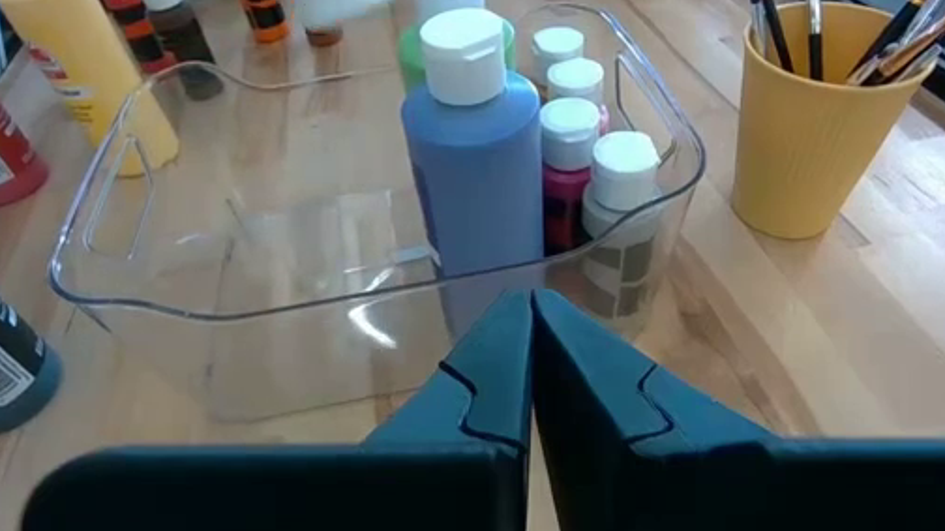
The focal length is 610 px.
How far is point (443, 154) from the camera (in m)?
0.205
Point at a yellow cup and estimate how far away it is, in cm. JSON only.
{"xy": [816, 124], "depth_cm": 27.6}
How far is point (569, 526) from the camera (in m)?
0.080
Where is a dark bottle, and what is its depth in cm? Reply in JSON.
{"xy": [171, 14], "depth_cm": 45.8}
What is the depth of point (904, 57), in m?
0.270
